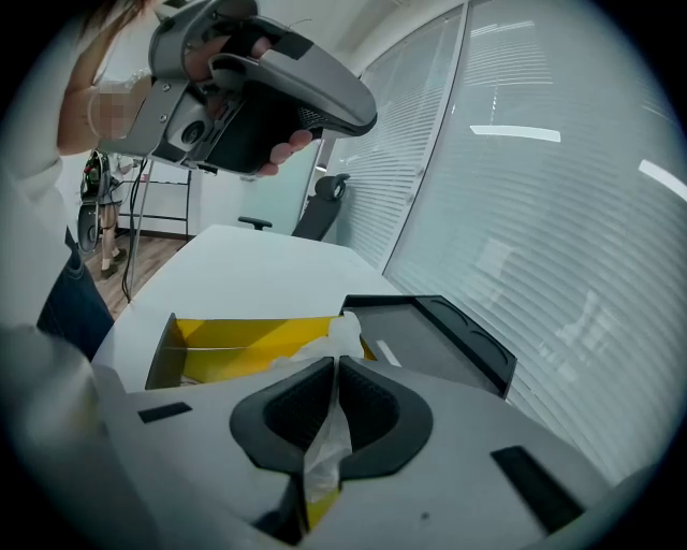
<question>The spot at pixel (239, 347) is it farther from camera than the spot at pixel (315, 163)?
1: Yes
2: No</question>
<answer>2</answer>
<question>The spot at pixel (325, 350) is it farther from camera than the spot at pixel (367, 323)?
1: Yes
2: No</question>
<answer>2</answer>
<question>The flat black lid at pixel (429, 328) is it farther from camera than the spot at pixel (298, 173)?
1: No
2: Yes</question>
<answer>1</answer>
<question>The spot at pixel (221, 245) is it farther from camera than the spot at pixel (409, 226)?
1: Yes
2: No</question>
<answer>2</answer>
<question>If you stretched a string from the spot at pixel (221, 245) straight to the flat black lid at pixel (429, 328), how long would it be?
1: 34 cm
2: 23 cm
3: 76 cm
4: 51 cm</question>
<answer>4</answer>
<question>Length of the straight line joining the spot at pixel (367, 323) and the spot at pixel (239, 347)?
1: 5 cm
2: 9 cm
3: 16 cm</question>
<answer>3</answer>
